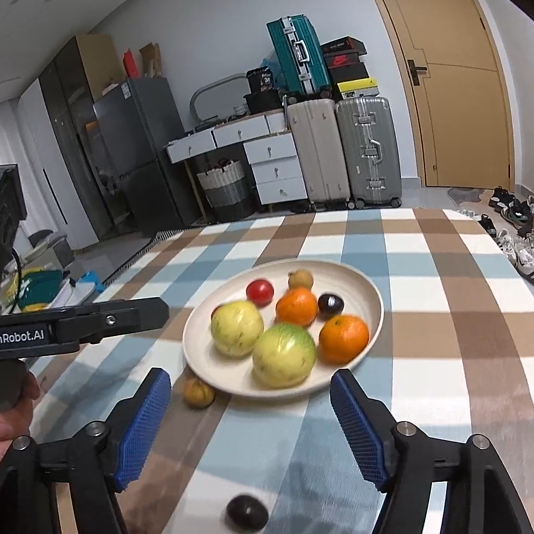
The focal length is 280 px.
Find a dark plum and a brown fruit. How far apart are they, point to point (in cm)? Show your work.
Dark plum: pixel (246, 512), depth ≈ 14.0 cm
Brown fruit: pixel (198, 392), depth ≈ 23.7 cm
Offset across the image ≈ 6.8 cm
Depth offset = 23.7 - 14.0 = 9.7 cm
Total distance = sqrt(offset across the image^2 + depth offset^2) = sqrt(6.8^2 + 9.7^2) = 11.8 cm
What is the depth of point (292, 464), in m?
0.181
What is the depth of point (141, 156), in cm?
213.3
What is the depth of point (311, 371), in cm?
22.3
